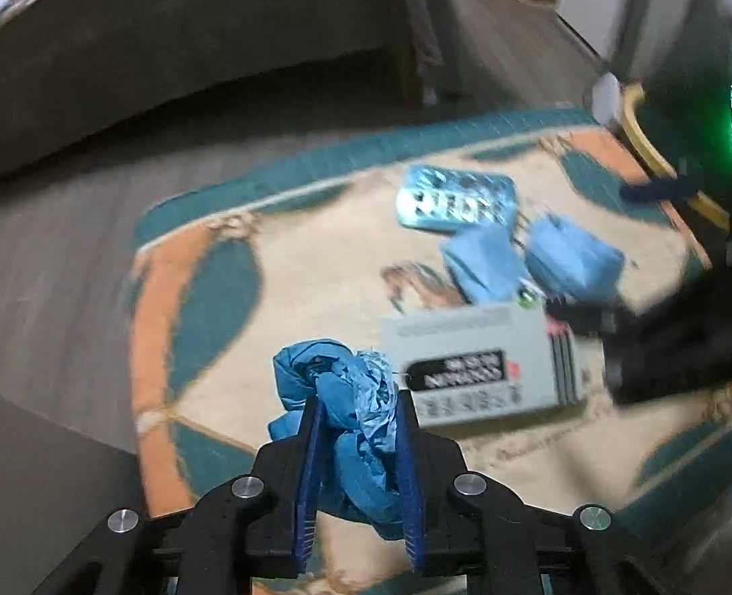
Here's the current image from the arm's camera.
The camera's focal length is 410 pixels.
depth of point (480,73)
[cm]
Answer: 88.0 centimetres
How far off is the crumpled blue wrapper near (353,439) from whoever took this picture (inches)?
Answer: 4.3 inches
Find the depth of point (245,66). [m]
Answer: 0.691 metres
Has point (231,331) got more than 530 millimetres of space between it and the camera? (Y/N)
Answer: N
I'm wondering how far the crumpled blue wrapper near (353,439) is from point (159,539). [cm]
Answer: 5.9 centimetres
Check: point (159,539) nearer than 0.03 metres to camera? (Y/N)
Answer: N
